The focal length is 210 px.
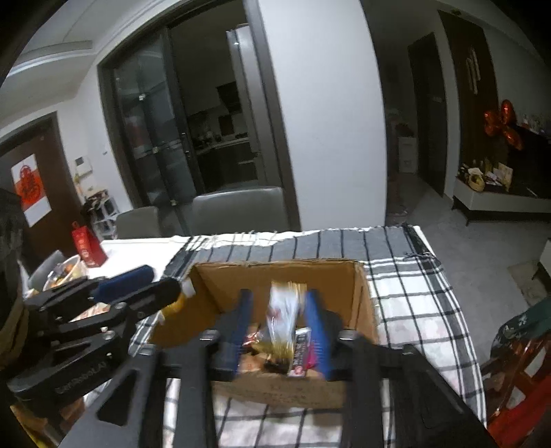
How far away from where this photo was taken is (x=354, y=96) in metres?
0.943

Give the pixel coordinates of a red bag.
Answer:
(88, 246)

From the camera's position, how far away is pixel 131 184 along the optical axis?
1.637 meters

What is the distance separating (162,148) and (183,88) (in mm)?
2429

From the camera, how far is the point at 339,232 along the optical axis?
1.852 feet

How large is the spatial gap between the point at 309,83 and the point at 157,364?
1.289 metres

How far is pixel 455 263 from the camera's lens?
1.200m

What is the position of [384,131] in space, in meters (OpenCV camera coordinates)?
(0.619, -0.617, 1.016)

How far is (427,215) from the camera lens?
178.9cm

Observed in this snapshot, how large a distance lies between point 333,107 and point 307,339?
3.830ft

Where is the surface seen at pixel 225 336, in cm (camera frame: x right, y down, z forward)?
(-2.2, 4.1, 7.9)

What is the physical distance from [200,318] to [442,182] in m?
2.880

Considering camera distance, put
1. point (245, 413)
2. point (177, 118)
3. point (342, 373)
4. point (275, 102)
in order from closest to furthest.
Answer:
point (342, 373) < point (245, 413) < point (275, 102) < point (177, 118)

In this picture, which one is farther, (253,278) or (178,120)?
(178,120)

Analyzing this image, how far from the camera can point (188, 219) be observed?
5.976 ft

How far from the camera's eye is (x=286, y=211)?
0.652 m

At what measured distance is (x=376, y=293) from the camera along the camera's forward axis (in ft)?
1.211

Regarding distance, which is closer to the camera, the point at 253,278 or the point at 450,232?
the point at 253,278
